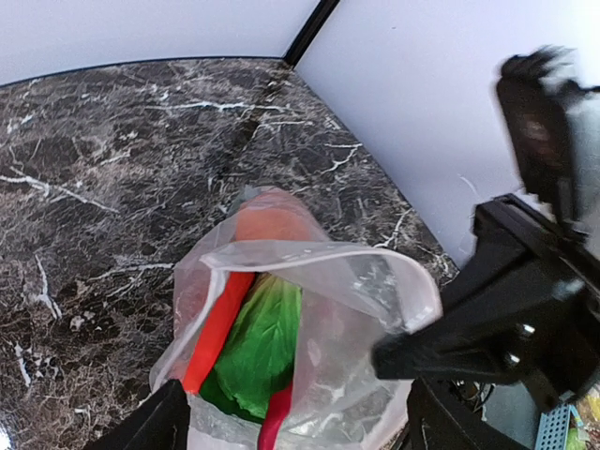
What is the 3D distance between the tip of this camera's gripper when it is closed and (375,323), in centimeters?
4.9

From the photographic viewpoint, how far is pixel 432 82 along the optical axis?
587 millimetres

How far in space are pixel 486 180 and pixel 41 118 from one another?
780mm

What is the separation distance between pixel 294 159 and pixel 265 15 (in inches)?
14.26

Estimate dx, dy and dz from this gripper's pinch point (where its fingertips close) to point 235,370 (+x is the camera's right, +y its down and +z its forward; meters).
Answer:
(-0.046, 0.058, 0.138)

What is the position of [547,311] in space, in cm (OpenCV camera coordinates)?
(9.6, 3.2, 9.1)

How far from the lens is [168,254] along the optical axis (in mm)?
332

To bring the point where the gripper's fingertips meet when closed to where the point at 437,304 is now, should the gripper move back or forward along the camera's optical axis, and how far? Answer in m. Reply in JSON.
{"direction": "forward", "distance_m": 0.020}

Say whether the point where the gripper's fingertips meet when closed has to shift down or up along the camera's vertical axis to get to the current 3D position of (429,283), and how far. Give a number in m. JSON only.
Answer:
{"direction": "up", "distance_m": 0.033}

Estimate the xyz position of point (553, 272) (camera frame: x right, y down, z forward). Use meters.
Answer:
(0.101, 0.018, 0.095)

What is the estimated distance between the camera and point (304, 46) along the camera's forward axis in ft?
2.430

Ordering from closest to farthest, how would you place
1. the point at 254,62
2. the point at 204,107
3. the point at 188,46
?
1. the point at 204,107
2. the point at 188,46
3. the point at 254,62

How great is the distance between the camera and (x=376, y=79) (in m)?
0.671

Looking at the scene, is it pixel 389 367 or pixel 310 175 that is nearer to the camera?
pixel 389 367

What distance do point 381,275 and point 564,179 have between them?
0.248 ft

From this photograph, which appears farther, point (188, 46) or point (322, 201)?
point (188, 46)

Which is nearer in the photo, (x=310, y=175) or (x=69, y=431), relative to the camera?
(x=69, y=431)

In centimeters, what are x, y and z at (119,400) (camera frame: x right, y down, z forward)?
(-15.4, 15.6, 23.0)

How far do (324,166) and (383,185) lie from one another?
0.484 feet

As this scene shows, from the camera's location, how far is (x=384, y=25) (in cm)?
60.6

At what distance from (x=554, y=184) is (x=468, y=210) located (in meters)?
0.619

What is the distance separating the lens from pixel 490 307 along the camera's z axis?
102 mm

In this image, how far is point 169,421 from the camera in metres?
0.066

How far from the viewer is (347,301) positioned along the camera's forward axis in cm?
12.7

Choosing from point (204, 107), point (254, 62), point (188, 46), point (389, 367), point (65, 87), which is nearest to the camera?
point (389, 367)

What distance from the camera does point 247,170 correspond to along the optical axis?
0.459 m

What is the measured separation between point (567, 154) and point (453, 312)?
7.1 cm
